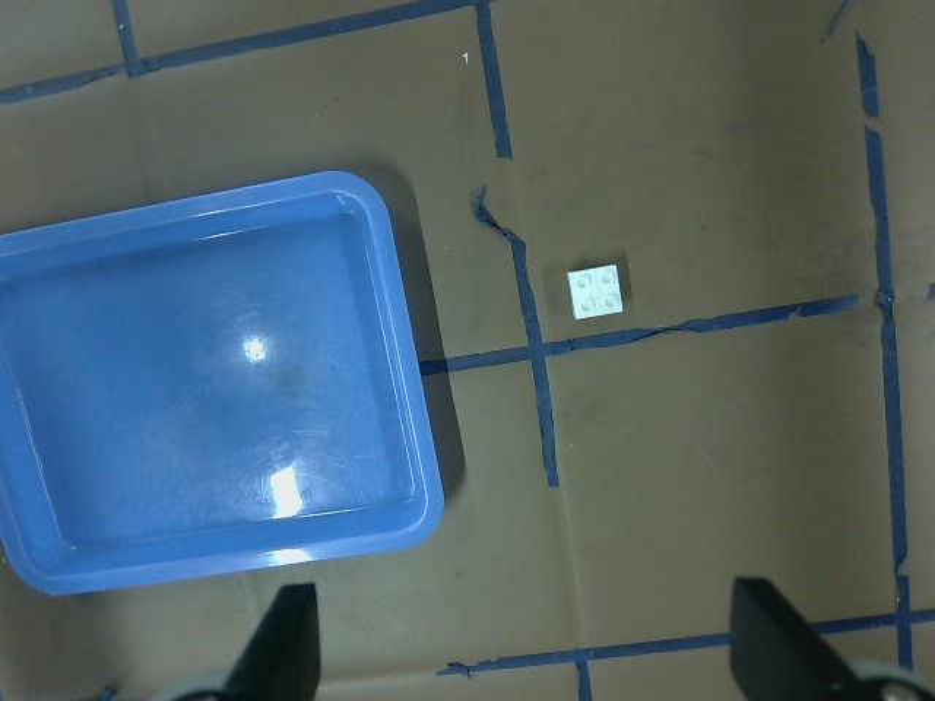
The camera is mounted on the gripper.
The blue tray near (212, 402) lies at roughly 50.3 cm from the camera.
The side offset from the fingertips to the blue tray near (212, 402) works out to 20.6 cm to the left.
